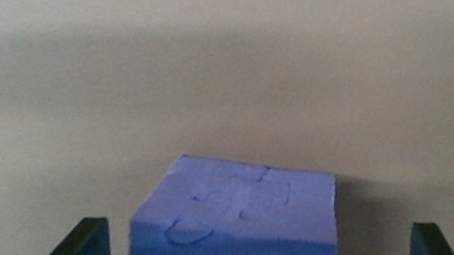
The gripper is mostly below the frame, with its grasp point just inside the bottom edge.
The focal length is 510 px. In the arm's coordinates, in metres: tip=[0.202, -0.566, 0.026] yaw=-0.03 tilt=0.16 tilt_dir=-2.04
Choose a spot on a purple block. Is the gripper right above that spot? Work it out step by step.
Purple block: pixel (234, 239)
Going straight down, the gripper lands at: (261, 247)
Gap right in the picture ~ -0.004 m
Gap up in the picture ~ 0.018 m
Picture right, in the arm's axes = (cos(yaw), sin(yaw)) = (cos(-0.03), sin(-0.03)) = (1.000, -0.030)
Picture up, in the arm's axes = (-sin(yaw), cos(yaw)) = (0.030, 1.000)
Move = gap right * picture right + gap up * picture up = -0.004 * (1.000, -0.030) + 0.018 * (0.030, 1.000) = (-0.003, 0.018) m
New position = tip + move = (0.202, -0.566) + (-0.003, 0.018) = (0.199, -0.548) m
Length of the move = sqrt((-0.003)**2 + 0.018**2) = 0.018 m
Lined up (within 0.02 m)? 0.018 < 0.02, so yes
